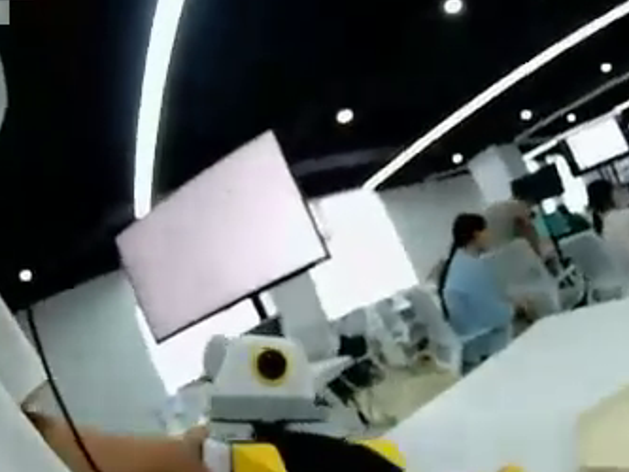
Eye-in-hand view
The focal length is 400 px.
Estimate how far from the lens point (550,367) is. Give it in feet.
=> I'd say 2.3 ft.
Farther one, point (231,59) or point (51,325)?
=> point (51,325)
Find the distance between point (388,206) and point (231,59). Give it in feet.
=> Just about 12.3 ft.
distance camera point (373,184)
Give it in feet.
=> It's roughly 19.2 ft from the lens.
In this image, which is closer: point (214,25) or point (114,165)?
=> Point (214,25) sits closer.
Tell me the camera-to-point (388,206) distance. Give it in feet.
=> Point (388,206) sits about 19.4 ft away.
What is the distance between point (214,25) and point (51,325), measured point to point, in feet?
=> Looks like 12.7 ft.
